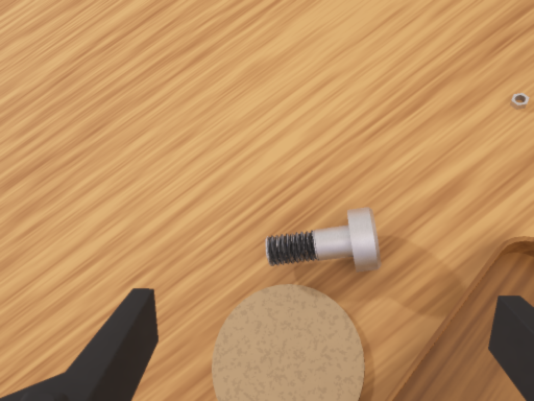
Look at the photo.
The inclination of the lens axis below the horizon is 59°.
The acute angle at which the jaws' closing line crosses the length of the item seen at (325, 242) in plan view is 4°.
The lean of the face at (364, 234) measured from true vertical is 76°.
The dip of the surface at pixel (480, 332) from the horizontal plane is 0°.
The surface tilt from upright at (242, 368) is 90°.
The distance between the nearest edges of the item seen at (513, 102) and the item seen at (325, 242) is 13 centimeters.
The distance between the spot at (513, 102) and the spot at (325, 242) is 17 centimeters.
